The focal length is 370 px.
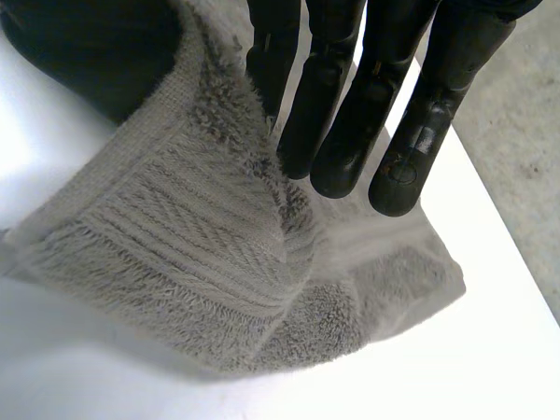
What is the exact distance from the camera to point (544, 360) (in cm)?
49.7

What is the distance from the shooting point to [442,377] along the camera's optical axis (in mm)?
360

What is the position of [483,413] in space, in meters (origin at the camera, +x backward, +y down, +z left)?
(-0.374, 0.209, -0.208)

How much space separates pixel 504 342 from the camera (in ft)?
1.476

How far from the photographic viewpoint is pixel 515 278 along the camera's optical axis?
548 millimetres

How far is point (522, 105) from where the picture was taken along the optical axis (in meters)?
0.586

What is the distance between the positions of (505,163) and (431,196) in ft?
0.729

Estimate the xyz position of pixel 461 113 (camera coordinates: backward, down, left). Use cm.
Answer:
(-64.9, -17.2, -32.3)

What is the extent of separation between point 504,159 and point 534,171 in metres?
0.048

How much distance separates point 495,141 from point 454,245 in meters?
0.260

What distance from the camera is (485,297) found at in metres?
0.468

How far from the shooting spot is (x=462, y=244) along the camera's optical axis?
48.8 centimetres

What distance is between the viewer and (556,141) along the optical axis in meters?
0.561

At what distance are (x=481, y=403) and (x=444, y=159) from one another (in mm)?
342

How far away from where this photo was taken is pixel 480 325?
1.423 feet

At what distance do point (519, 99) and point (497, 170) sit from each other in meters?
0.118

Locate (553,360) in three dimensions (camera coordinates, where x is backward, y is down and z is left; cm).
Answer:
(-51.4, 21.2, -38.4)

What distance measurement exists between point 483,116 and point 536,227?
0.203 metres
